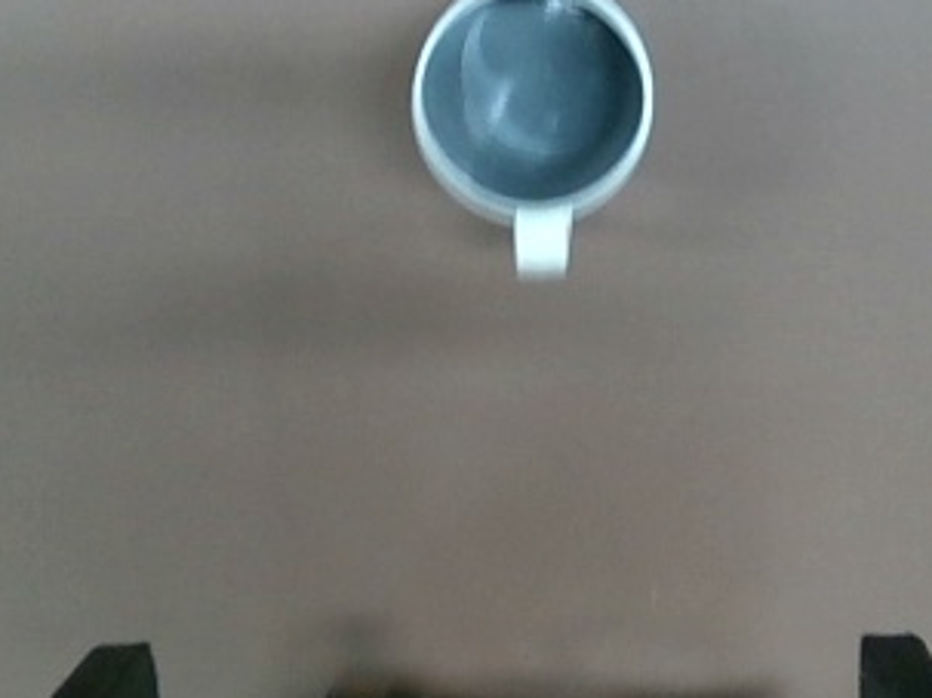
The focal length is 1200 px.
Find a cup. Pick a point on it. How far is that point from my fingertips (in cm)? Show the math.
Where the fingertips would meet: at (510, 659), depth ≈ 16.4 cm
Cup: at (530, 90), depth ≈ 49.2 cm
Forward = object depth - fingertip depth = 49.2 - 16.4 = 32.8 cm
Right of the fingertips ≈ -1.3 cm
Down from the fingertips ≈ -11.6 cm
Total distance = √(forward² + right² + down²) = √(32.8² + (-1.3)² + (-11.6)²) = 34.8 cm
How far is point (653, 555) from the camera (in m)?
0.551
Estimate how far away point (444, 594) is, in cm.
55.7
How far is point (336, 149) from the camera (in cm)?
51.2
